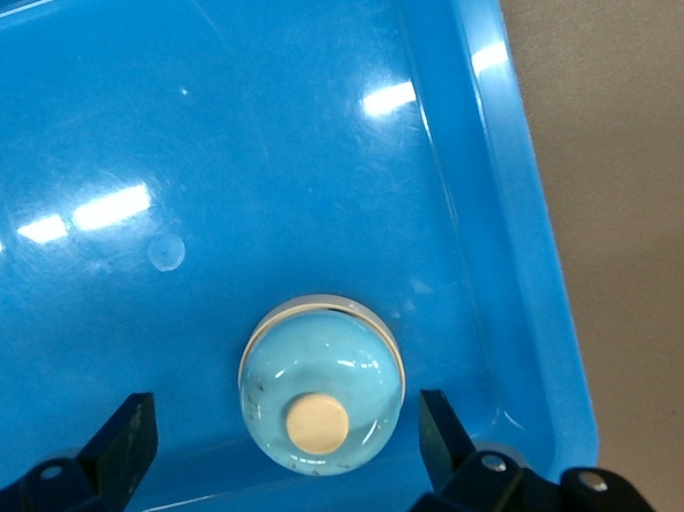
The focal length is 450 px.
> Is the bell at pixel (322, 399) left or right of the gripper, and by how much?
0.013 meters to the right to line up with the bell at pixel (322, 399).
